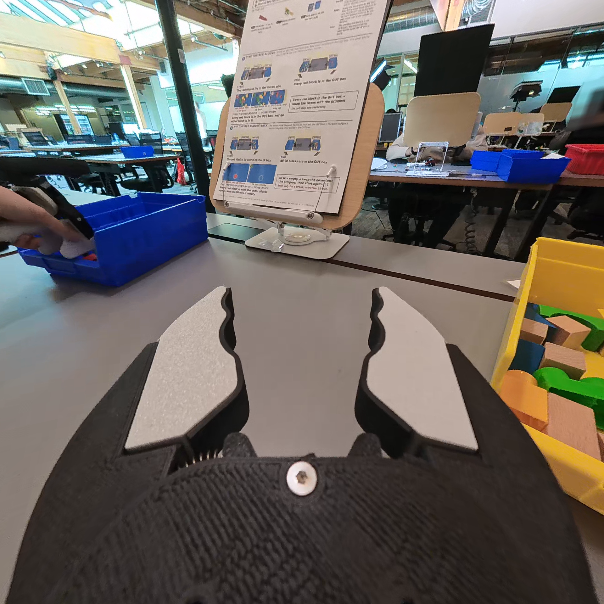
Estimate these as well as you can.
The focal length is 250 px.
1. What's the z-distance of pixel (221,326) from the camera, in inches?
3.8
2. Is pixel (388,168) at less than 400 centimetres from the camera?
yes
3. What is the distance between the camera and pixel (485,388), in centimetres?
7.2
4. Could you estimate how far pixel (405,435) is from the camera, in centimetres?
6.3
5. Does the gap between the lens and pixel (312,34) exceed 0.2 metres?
yes
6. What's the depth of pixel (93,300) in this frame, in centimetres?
41.8
